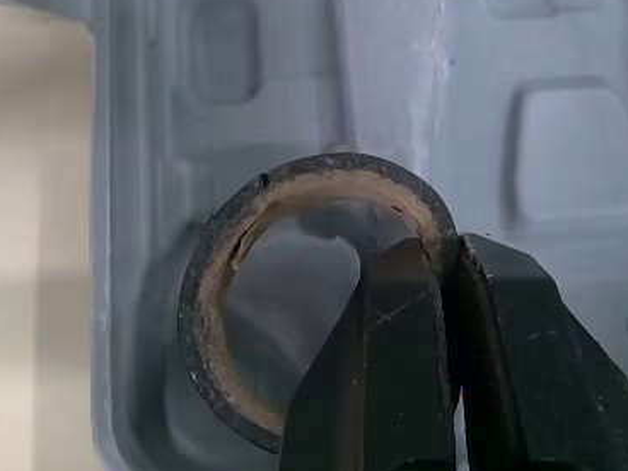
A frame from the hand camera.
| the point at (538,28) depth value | 0.132 m |
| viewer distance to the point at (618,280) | 0.117 m |
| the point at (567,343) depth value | 0.068 m |
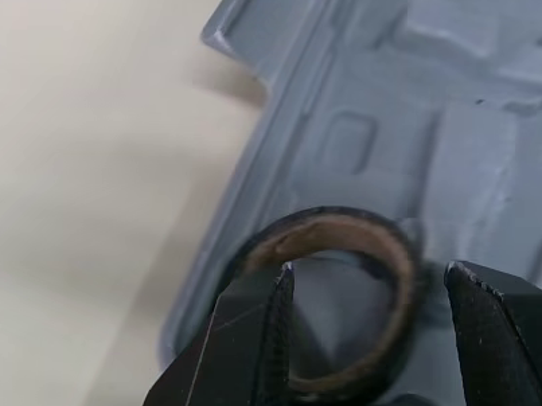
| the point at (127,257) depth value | 0.128 m |
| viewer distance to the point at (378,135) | 0.144 m |
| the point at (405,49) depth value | 0.160 m |
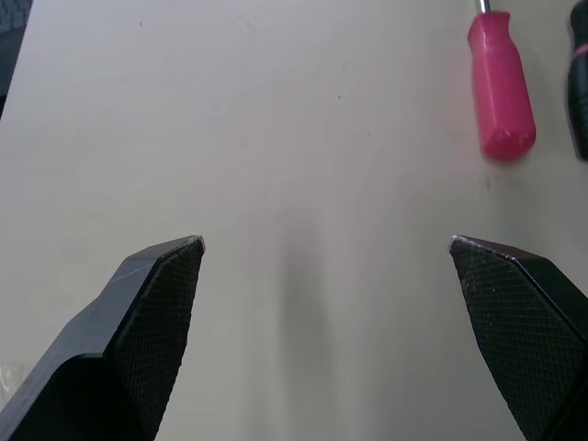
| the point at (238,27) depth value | 0.217 m |
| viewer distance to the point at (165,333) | 0.072 m |
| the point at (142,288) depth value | 0.066 m |
